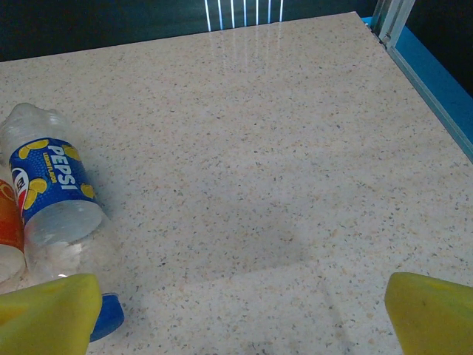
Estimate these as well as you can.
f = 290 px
Query: To centre the small bottle at (69, 233) in a zoomed-in view, which direction should the view window pan, right or left?
Options: right | left
Result: left
Query: Sweeping right in the camera image, does the gripper travel away from or toward the orange-label bottle at (10, 222)?
Options: away from | toward
Result: away from
Query: To get the orange-label bottle at (10, 222) more centred, should the arm rotate the camera a bit left?
Options: yes | no
Result: yes
